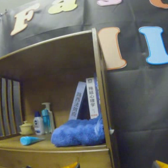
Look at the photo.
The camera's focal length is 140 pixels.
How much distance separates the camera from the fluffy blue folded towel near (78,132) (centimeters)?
about 34.7 cm
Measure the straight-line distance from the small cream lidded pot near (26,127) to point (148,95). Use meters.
about 0.692 m
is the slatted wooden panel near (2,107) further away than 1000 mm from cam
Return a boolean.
false
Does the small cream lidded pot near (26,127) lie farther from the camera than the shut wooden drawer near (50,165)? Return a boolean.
true
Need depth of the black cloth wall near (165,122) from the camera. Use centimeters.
about 62.4 cm
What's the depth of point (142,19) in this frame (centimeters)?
about 79.9 cm
